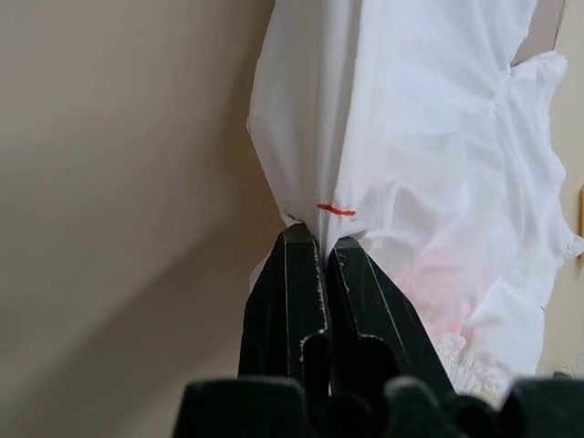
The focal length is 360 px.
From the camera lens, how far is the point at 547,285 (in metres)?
0.32

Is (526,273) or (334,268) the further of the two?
(526,273)

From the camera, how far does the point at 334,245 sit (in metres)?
0.08

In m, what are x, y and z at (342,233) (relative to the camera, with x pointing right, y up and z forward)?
(0.012, -0.003, 0.080)

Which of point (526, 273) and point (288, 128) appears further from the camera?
point (526, 273)

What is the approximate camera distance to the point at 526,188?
10.54 inches

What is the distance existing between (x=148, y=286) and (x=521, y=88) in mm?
282

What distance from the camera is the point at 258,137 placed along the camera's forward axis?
0.10 m

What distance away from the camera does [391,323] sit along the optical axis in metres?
0.06

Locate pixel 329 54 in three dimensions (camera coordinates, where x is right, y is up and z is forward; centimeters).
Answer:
(0.9, 3.5, 7.6)

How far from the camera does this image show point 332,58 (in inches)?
3.00

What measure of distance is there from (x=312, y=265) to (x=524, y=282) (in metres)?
0.28

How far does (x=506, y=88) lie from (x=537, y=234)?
0.12 metres

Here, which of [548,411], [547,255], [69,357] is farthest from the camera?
[547,255]

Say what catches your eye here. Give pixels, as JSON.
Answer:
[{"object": "shorts", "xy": [429, 137]}, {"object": "tan table", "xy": [118, 183]}]

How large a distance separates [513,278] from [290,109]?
0.25 m

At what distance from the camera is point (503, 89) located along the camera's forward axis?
0.762ft

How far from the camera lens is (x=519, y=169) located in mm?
258
